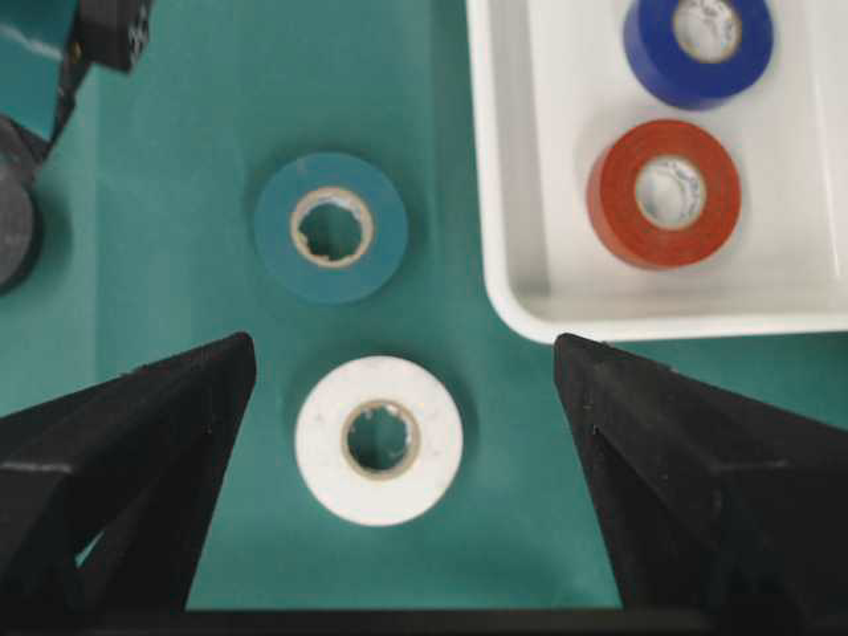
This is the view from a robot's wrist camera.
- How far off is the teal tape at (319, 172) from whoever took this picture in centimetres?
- 39.4cm
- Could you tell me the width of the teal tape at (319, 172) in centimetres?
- 6.9cm
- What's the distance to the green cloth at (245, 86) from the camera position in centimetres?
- 40.7cm
